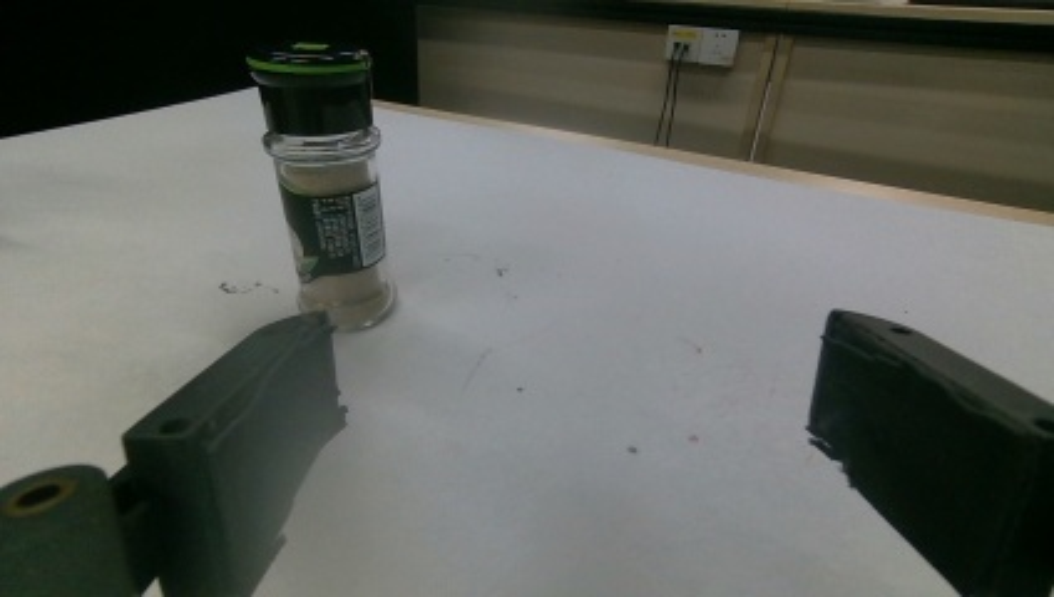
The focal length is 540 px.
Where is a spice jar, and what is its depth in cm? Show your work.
Location: (309, 75)
Opposite edges: (281, 193), (376, 176)
Size in pixels = sqrt((376 - 281)^2 + (193 - 176)^2) = 97 px
Physical size ≈ 3.5 cm
Depth = focal length * physical size / size in pixels = 540 * 3.5 / 97 = 19.5 cm
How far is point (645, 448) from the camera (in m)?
0.178
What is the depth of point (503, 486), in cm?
16.4
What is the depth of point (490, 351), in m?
0.219
